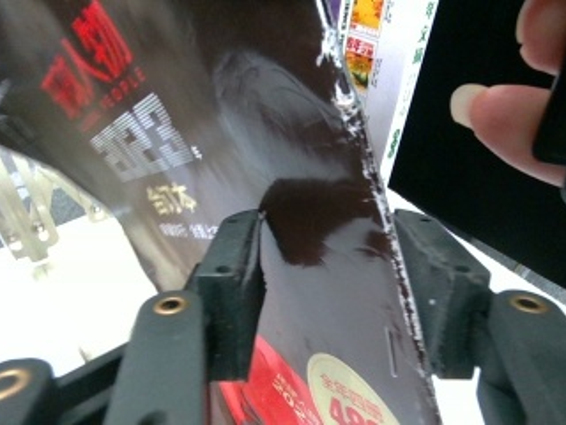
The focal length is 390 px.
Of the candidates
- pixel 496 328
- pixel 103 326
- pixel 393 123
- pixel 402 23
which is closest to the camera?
pixel 496 328

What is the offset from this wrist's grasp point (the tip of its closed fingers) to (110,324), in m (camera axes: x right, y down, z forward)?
(-0.150, 0.081, 0.194)

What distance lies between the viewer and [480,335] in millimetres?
69

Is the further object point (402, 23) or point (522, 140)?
point (402, 23)

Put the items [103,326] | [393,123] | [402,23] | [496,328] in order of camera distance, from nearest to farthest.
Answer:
[496,328] < [402,23] < [393,123] < [103,326]

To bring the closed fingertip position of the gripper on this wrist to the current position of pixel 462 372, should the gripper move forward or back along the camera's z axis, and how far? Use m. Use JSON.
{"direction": "back", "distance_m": 0.039}

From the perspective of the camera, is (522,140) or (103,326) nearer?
(522,140)

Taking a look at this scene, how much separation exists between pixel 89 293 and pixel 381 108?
277mm

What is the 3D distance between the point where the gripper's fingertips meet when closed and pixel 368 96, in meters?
0.151

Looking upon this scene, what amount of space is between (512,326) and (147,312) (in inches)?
2.33

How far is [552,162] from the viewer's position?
7.0 cm

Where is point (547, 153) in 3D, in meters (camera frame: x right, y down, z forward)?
(0.050, -0.011, 0.070)

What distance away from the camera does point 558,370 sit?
0.050 m

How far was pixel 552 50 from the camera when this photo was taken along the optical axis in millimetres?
68

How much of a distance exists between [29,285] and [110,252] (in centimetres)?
6.9

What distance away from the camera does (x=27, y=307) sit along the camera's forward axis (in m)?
0.318

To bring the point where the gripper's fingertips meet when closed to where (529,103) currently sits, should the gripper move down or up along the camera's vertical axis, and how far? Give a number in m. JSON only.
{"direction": "up", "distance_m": 0.029}

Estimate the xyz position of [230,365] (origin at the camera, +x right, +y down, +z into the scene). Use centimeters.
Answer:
(-1.0, 2.9, 7.2)

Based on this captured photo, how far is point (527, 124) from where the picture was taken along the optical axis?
0.074 metres

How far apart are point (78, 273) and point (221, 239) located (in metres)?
0.313

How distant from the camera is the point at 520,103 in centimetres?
7.5

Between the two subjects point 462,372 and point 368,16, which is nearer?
point 462,372

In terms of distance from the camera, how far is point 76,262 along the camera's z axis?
0.354 m

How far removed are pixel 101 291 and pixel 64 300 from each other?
0.093 ft

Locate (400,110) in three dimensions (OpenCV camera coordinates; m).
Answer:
(0.071, -0.062, 0.230)

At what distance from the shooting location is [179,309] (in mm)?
66

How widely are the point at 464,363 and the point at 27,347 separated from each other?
32.1 cm
